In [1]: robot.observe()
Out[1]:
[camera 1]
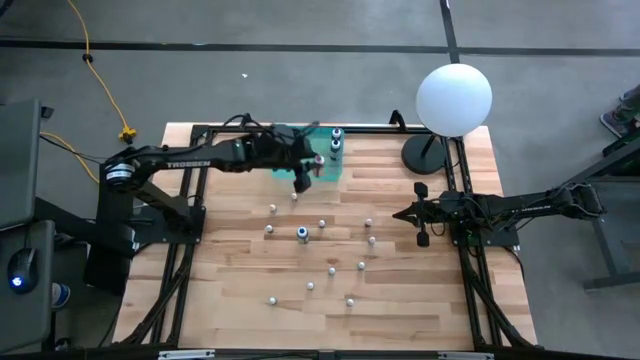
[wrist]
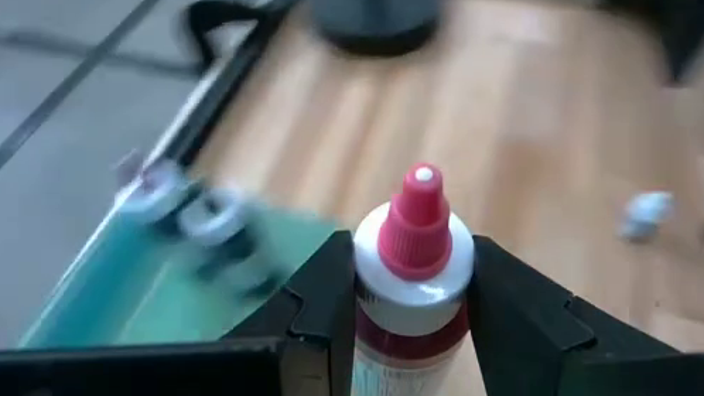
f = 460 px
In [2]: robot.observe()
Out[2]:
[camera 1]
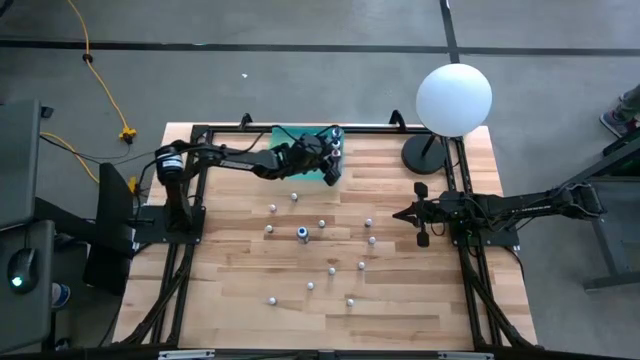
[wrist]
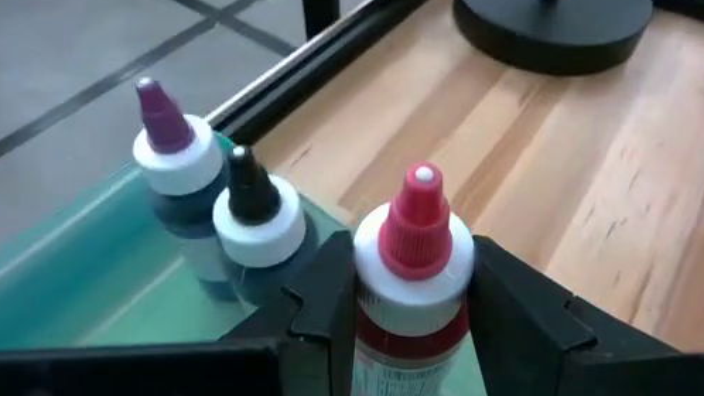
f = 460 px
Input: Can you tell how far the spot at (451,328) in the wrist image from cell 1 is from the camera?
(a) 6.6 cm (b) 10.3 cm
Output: (b)
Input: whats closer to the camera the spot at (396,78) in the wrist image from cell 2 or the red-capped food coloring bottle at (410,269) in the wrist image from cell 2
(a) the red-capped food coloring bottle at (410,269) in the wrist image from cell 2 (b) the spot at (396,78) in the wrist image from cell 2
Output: (a)
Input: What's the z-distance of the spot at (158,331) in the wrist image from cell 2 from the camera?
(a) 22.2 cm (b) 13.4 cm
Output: (a)
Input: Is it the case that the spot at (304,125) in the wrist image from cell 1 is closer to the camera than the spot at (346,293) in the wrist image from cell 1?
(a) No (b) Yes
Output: (a)
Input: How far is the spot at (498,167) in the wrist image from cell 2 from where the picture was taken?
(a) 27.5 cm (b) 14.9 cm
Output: (a)
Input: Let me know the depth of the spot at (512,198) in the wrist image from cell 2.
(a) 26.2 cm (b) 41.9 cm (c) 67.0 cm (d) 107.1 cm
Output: (a)
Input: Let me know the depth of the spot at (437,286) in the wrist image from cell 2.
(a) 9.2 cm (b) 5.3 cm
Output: (a)
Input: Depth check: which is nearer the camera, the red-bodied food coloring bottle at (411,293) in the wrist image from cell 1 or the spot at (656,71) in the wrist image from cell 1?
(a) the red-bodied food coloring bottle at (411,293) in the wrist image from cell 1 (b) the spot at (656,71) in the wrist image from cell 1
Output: (a)
